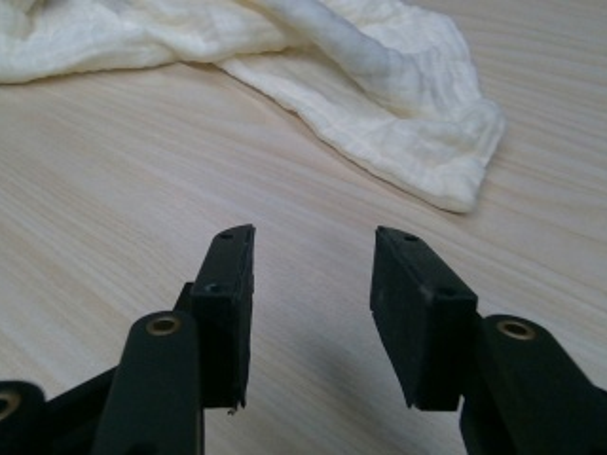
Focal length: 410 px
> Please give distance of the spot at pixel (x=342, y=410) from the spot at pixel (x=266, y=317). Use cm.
Just about 3.7 centimetres.
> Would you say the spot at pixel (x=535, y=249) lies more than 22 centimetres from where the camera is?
no
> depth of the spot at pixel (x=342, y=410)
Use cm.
12.4 centimetres from the camera.
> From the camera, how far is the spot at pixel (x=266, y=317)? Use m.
Around 0.139 metres.
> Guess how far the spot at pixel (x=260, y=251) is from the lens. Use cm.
Roughly 15.3 centimetres from the viewpoint.
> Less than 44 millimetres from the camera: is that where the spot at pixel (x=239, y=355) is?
no
